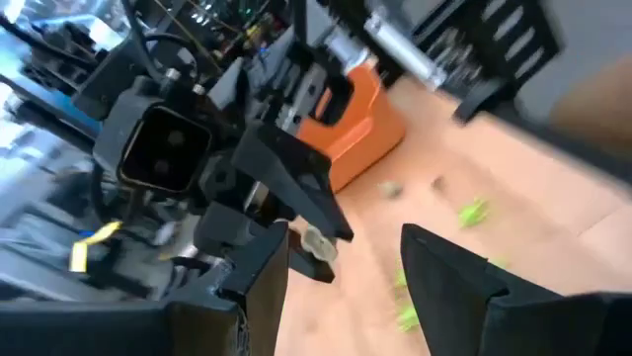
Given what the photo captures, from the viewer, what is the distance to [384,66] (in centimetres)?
53.4

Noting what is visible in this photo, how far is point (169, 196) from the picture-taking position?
0.191 m

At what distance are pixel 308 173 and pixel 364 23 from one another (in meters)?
0.395

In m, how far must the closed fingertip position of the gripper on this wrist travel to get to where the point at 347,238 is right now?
0.031

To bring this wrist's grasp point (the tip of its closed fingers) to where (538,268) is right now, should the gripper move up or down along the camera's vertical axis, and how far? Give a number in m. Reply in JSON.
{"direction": "down", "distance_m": 0.043}

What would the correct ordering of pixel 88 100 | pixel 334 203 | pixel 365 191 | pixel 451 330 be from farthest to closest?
1. pixel 365 191
2. pixel 88 100
3. pixel 334 203
4. pixel 451 330

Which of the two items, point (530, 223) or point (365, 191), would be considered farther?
point (365, 191)

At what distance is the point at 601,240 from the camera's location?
0.207 m

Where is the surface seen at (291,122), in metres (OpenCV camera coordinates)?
(-0.016, -0.036, 0.198)

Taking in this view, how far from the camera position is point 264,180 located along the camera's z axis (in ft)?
0.569

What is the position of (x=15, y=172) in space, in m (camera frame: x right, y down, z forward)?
(-3.126, -0.085, 3.265)

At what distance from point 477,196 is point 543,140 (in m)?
0.073

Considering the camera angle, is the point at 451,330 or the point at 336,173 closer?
the point at 451,330

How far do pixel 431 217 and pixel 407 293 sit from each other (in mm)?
80

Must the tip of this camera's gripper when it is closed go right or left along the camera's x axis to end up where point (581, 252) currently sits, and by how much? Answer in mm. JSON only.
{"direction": "right", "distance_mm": 165}

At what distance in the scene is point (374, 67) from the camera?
540 millimetres

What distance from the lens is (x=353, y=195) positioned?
444 mm

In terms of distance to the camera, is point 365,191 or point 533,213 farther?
point 365,191

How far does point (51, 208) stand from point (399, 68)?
4171mm

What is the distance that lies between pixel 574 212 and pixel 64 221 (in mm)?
4355

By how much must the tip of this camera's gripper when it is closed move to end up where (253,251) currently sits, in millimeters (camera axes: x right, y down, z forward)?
(-26, -2, -31)

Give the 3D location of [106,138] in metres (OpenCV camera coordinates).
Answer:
(-0.120, -0.024, 0.180)

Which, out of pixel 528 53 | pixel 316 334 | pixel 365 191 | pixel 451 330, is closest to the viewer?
pixel 451 330

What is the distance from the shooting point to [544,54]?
547mm

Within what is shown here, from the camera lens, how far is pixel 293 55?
7.66 inches

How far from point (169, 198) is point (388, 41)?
0.410 m

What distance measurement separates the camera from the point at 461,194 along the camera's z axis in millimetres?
310
